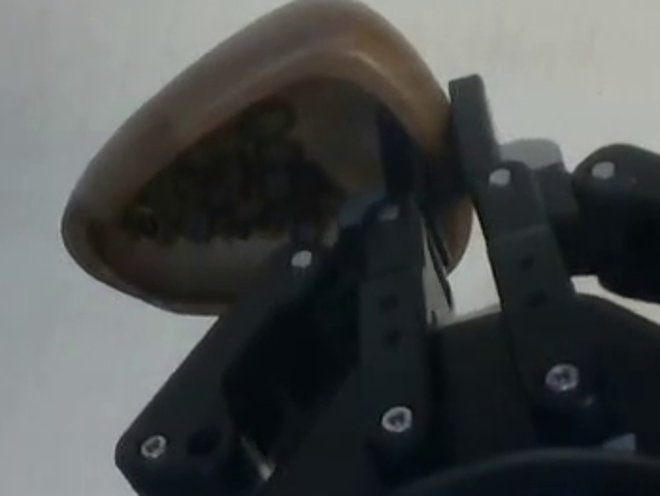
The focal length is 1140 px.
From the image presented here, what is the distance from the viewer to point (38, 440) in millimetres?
597

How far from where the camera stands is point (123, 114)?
0.493 m

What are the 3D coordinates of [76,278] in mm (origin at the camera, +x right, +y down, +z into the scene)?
(-120, 14, 540)

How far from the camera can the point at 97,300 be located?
55.1 cm

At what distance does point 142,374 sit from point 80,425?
0.046 metres

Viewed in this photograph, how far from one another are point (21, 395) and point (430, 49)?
26.5cm

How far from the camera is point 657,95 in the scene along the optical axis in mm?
555

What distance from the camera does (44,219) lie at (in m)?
0.516

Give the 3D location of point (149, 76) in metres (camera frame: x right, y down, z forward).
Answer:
(-0.076, -0.072, 0.486)

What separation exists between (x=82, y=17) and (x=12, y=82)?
40 millimetres

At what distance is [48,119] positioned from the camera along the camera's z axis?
48.6cm

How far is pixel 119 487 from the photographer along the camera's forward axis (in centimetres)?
63.3

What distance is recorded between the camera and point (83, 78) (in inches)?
18.86

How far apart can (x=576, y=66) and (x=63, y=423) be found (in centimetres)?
31.2

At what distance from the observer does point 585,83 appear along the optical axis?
0.541 m

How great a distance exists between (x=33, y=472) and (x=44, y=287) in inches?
5.02

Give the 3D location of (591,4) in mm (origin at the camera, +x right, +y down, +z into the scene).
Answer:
(115, -107, 516)
